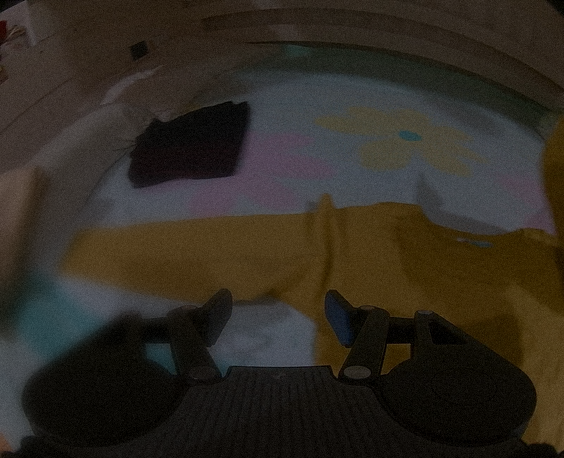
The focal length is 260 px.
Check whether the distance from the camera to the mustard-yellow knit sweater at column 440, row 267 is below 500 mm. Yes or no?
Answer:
Yes.
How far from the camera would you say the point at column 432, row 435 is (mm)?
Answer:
36
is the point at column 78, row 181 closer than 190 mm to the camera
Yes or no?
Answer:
No.
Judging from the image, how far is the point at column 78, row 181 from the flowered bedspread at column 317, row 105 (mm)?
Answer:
486
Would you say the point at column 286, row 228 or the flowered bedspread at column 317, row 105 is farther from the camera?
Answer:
flowered bedspread at column 317, row 105
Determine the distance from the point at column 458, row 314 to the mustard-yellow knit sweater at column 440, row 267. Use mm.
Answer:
57
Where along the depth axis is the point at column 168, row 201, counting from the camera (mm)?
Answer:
349
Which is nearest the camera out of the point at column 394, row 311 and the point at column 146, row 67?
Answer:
point at column 394, row 311
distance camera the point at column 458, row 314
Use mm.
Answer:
209
